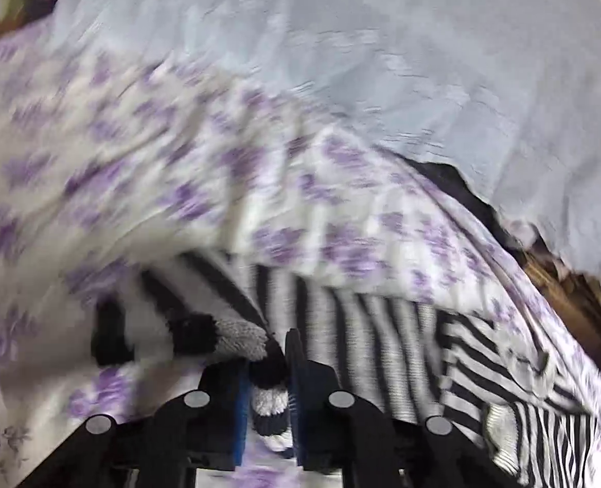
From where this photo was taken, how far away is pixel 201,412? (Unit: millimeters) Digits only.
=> 70
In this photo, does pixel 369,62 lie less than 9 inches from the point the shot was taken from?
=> Nope.
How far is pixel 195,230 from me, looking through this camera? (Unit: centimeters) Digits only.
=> 23
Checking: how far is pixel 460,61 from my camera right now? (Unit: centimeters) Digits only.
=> 44
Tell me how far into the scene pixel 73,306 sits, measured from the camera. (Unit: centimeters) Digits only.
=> 15
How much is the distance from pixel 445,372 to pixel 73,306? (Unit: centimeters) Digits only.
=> 27
